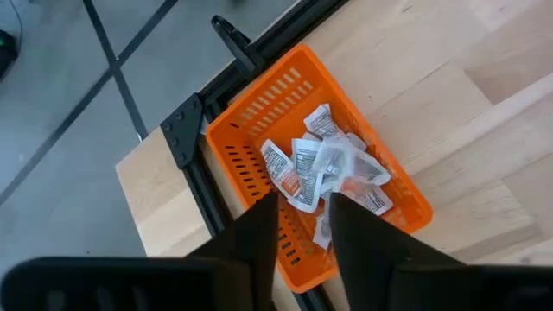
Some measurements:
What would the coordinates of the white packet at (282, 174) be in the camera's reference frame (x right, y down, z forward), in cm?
(0.4, 1.5, 25.6)
